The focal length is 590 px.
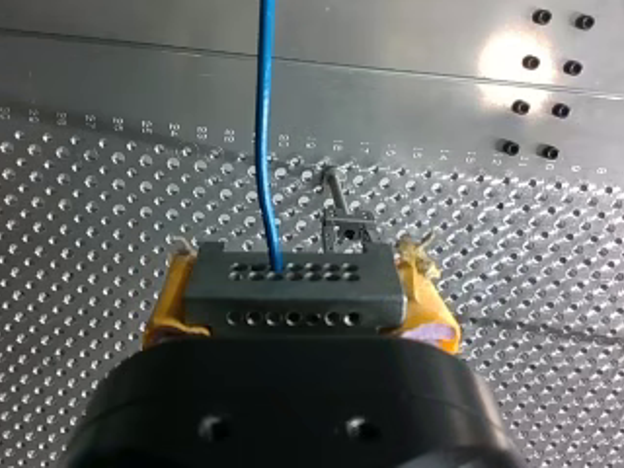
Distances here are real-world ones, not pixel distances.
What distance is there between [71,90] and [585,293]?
44.6 centimetres

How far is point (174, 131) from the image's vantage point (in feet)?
1.477

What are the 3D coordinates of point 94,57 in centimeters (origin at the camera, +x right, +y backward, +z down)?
(-15.9, -43.0, -12.9)

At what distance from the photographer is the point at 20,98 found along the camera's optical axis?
1.436ft

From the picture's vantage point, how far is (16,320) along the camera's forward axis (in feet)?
1.642

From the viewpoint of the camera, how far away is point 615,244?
49.0 centimetres

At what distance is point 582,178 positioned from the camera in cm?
46.9

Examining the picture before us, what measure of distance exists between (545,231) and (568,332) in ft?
0.339

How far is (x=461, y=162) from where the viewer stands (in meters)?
0.462

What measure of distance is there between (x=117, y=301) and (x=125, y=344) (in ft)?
0.136

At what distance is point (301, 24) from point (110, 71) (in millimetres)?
144

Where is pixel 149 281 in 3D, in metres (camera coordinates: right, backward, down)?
(-0.138, -0.494, 0.041)

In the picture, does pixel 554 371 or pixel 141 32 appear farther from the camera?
pixel 554 371

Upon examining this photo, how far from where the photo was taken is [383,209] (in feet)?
1.565

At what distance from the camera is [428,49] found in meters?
0.434

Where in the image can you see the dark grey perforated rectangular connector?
(289, 301)

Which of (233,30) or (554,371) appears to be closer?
(233,30)
